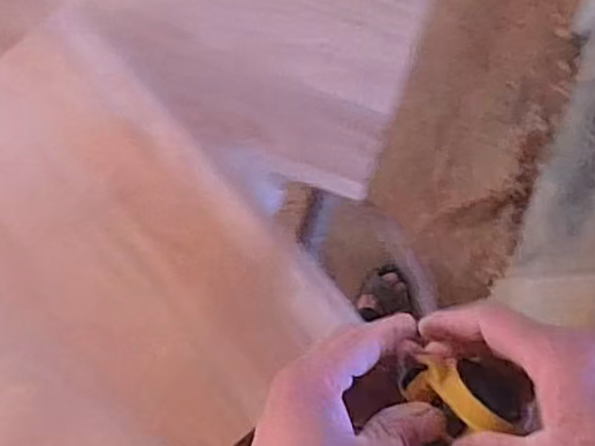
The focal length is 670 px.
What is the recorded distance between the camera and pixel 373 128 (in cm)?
62.6

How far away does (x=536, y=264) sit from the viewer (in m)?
1.175

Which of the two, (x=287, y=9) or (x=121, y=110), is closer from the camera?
(x=121, y=110)

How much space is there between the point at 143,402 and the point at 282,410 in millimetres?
218

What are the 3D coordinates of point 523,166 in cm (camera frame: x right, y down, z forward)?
(44.4, -11.6, 140.1)

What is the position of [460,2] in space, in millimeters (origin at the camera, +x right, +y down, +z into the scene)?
(336, -462, 1427)

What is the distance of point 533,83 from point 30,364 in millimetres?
1224

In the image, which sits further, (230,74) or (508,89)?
(508,89)

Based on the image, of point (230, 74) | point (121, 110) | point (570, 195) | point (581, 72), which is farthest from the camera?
point (581, 72)

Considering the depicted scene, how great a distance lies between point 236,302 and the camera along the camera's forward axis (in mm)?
508

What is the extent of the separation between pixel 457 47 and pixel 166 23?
0.947 metres

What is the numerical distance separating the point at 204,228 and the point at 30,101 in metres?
0.166

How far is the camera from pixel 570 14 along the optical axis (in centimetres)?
144.2

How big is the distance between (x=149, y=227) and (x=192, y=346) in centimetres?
9.7

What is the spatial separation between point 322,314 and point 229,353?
0.077 metres

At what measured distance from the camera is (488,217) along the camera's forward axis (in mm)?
1369

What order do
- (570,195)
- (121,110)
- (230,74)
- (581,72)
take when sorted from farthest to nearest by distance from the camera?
(581,72)
(570,195)
(230,74)
(121,110)

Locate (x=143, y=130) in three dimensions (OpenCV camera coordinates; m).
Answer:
(-0.118, -0.070, 0.495)

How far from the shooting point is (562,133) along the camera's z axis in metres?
1.321

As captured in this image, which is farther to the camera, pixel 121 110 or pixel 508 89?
pixel 508 89

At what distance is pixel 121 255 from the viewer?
506mm

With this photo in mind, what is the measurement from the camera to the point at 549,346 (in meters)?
0.335

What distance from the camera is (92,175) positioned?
1.626ft
